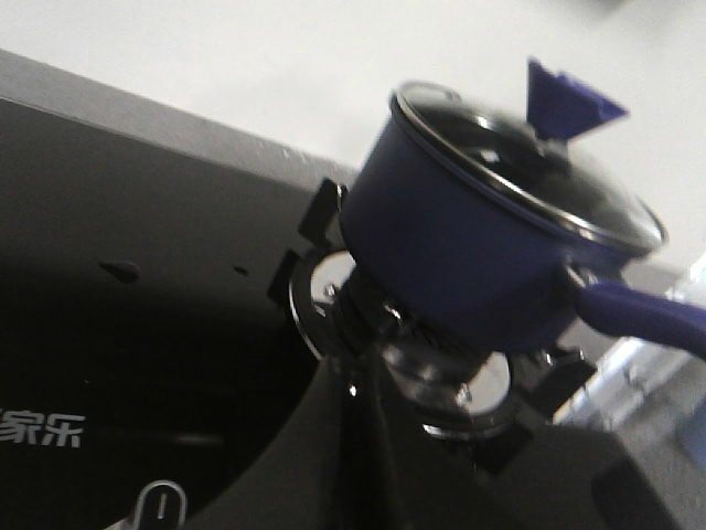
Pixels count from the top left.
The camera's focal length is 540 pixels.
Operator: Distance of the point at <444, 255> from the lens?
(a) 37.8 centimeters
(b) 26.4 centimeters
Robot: b
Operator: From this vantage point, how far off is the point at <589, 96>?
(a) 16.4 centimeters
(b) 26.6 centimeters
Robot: b
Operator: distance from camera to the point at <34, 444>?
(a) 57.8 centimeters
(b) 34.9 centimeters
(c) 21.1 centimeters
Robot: c
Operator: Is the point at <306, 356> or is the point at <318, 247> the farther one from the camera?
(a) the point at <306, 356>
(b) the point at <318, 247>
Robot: b
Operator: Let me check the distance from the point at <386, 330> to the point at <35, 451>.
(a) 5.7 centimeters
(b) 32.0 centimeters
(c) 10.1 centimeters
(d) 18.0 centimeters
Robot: d
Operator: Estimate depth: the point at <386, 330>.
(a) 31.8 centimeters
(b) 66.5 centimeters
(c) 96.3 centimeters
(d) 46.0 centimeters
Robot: a
